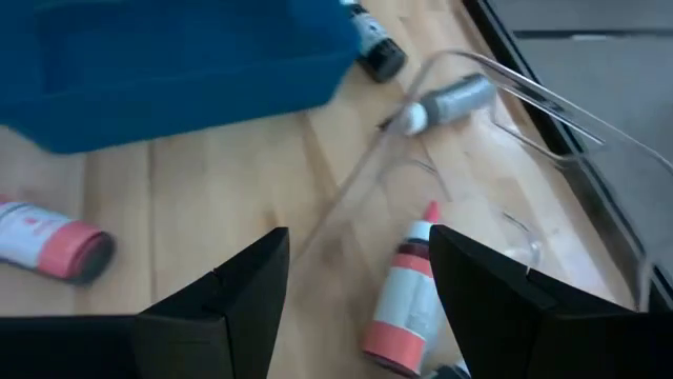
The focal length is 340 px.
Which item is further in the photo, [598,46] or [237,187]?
[598,46]

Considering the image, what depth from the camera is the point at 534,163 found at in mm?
325

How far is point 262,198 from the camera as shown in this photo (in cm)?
26.1

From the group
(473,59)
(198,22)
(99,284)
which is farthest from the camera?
(473,59)

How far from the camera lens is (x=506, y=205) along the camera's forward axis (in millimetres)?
297

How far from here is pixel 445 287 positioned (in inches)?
3.71

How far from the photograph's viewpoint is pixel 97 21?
0.311 meters

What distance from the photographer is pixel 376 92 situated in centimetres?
33.2

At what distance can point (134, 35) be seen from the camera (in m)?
0.312

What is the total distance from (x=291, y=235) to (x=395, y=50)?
7.65 inches

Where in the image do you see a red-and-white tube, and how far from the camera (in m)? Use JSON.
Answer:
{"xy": [400, 305], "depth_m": 0.205}

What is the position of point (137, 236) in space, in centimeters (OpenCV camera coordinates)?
(-13.5, 3.3, 23.2)

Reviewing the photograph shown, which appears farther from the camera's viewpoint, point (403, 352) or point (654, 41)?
point (654, 41)

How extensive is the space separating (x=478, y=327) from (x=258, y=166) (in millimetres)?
221

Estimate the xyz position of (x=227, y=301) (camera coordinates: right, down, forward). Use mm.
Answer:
(-19, 20, 61)

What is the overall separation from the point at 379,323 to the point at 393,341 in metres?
0.013

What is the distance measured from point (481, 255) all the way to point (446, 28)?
38.4 centimetres

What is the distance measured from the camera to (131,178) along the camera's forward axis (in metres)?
0.250
